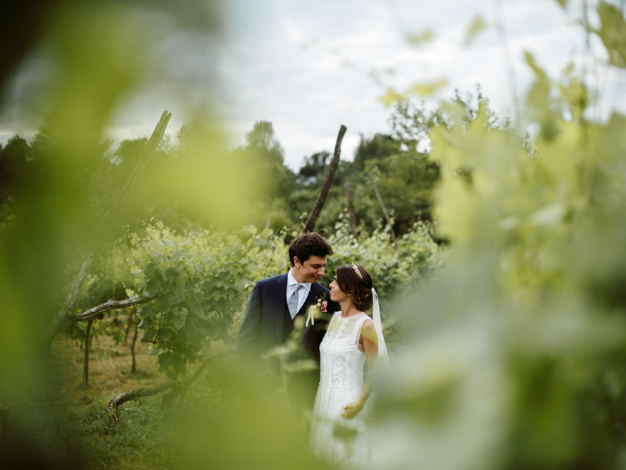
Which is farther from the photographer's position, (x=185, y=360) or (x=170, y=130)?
(x=185, y=360)

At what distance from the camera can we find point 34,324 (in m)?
0.36

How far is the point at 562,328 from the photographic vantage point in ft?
0.87

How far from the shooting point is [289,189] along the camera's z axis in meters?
0.55

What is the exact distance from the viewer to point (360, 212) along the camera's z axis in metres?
29.2

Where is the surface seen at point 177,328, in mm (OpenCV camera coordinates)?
(-1562, 1083, 4872)

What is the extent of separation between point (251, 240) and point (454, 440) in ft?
16.3

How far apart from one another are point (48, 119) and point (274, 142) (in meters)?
0.21

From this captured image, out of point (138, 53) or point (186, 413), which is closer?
point (186, 413)

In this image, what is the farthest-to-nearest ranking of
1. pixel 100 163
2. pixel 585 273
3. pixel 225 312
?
pixel 225 312 → pixel 100 163 → pixel 585 273

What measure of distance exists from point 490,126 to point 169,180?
1.17 feet

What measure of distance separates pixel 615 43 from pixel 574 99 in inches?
2.1

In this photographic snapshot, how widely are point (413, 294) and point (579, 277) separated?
0.13 metres

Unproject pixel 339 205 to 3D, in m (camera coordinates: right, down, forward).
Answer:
(1.78, -1.96, 27.78)

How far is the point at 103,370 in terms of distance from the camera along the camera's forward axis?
19.2 feet

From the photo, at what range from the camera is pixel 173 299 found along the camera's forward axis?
16.0ft

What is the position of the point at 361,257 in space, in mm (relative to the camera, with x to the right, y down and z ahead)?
(1035, 479, 8901)

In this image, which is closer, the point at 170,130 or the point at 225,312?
the point at 170,130

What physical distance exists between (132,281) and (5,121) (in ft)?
16.7

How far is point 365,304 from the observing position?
410 centimetres

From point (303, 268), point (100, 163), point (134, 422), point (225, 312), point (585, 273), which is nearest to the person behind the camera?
point (585, 273)

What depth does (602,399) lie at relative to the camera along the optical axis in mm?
316

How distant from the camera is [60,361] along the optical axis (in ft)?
1.23
